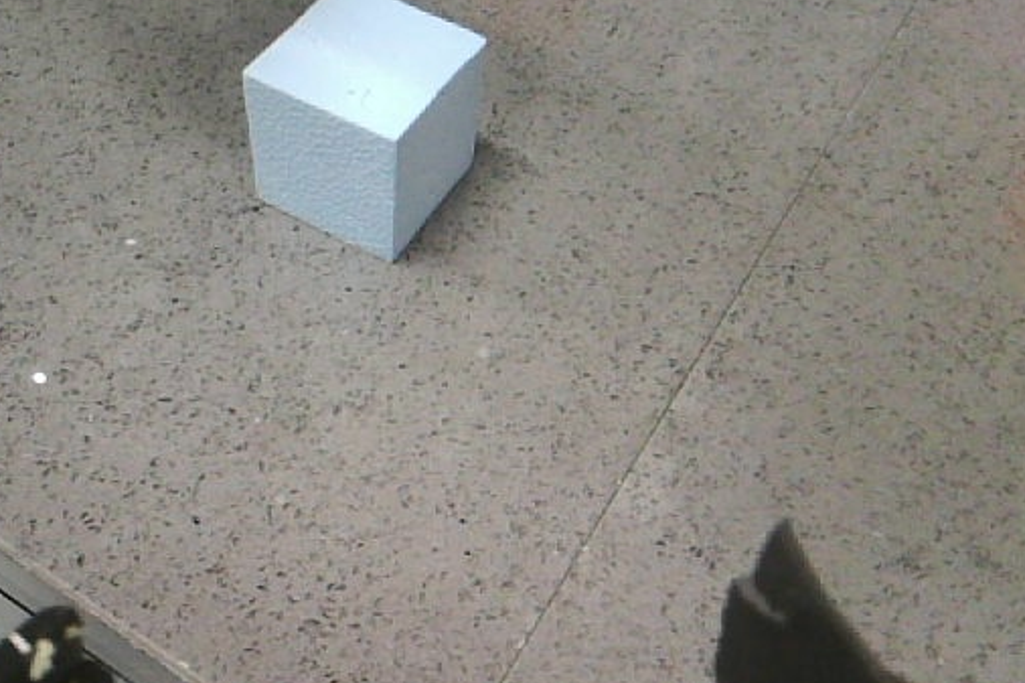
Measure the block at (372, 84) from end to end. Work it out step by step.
True size ≈ 8.1 cm
Edge pixels: (309, 221), (409, 6)
Size in the image = √((409 − 309)² + (221 − 6)²) = 237 px
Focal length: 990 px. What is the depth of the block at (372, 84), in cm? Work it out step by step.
Depth = focal length × true size ÷ size in the image = 990 × 8.1 ÷ 237 = 33.8 cm
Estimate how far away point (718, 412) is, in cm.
33.0
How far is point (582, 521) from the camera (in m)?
0.307
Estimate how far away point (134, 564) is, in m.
0.296
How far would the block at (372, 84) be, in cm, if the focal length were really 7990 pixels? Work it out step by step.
Depth = focal length × true size ÷ size in the image = 7990 × 8.1 ÷ 237 = 273.1 cm
